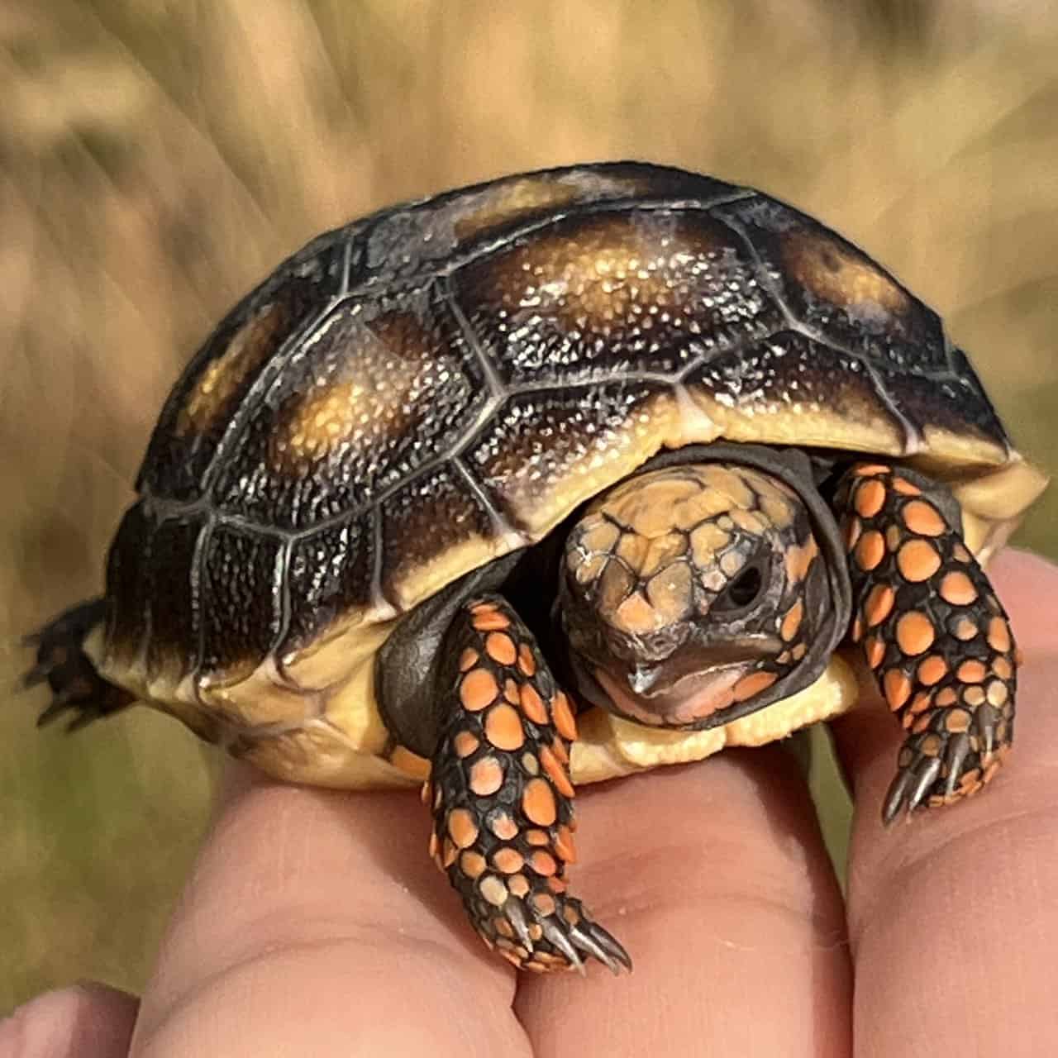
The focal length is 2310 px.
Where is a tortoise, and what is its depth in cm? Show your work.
Location: (559, 517)
Opposite edges: (41, 636), (1027, 465)
Size in pixels = sqrt((1027 - 41)^2 + (636 - 465)^2) = 1001 px
True size: about 5.0 cm
Distance from the camera = focal length * true size / size in pixels = 2310 * 5.0 / 1001 = 11.5 cm
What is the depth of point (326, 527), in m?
0.115
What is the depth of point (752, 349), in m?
0.114
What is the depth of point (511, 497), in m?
0.111
